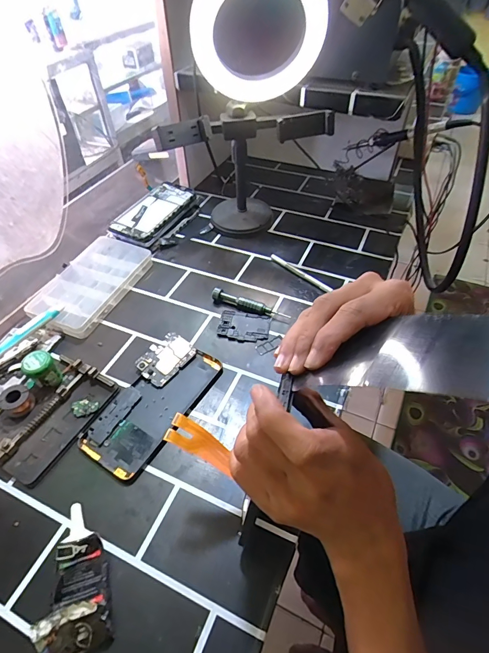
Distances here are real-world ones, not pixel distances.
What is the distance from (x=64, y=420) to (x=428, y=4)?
2.074 ft

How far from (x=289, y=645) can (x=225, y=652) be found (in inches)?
27.35

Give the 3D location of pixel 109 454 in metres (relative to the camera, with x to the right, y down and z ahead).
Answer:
(-0.136, 0.128, 0.372)

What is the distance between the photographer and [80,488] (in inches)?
13.85

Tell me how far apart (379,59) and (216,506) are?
588 mm

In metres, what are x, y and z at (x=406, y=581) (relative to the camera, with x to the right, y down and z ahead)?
(0.107, 0.168, 0.244)

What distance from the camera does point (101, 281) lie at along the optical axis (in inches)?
21.59

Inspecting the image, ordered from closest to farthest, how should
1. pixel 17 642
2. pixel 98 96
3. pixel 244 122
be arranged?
pixel 17 642 < pixel 244 122 < pixel 98 96

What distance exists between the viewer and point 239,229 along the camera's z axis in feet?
2.016

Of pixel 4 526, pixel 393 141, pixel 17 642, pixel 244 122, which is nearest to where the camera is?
pixel 17 642

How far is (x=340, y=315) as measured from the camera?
22.9cm

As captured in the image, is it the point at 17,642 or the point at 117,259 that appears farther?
the point at 117,259

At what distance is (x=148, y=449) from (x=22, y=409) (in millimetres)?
150

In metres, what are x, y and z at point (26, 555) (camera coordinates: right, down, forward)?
(-0.187, 0.197, 0.317)

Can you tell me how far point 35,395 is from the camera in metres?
0.412

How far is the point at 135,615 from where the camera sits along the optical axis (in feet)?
0.939

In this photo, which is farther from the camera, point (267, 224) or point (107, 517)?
point (267, 224)

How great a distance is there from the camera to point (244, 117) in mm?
516

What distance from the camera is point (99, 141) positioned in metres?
1.782

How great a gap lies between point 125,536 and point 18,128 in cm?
46.3

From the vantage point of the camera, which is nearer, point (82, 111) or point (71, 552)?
point (71, 552)

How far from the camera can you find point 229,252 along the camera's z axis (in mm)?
599

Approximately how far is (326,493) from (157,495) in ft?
0.653
